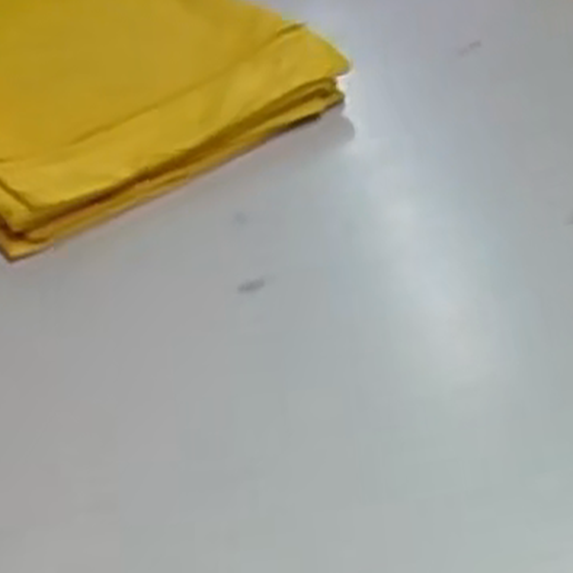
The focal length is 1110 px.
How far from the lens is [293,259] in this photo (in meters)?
0.710

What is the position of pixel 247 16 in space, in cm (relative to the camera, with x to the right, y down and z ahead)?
(-3.2, -23.0, 94.8)

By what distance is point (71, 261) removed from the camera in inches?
29.28

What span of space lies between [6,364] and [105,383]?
0.223 ft

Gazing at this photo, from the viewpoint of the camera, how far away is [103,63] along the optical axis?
3.211ft

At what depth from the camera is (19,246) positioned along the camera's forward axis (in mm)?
750

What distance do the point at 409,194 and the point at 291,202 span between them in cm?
8.2

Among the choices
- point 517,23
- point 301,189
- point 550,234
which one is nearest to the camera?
point 550,234

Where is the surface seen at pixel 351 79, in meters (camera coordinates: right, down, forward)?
(0.049, -0.158, 0.842)

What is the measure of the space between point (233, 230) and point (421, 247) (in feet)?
0.420

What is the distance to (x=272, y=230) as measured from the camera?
2.405 ft

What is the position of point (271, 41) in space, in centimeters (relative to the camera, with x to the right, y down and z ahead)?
(-1.2, -19.4, 88.2)

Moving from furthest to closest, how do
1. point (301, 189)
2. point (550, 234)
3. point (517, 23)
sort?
1. point (517, 23)
2. point (301, 189)
3. point (550, 234)

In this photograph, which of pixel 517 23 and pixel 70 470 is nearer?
pixel 70 470

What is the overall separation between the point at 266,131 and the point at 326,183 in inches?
2.98

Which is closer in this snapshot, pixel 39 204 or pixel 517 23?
pixel 39 204

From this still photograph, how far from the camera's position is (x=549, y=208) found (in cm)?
70.3

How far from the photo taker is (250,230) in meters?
0.735

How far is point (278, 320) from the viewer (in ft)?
2.315

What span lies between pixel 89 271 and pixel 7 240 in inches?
2.27

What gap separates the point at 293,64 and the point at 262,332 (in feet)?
0.772

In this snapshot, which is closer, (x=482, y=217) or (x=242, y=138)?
(x=482, y=217)

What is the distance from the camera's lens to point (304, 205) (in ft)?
2.462
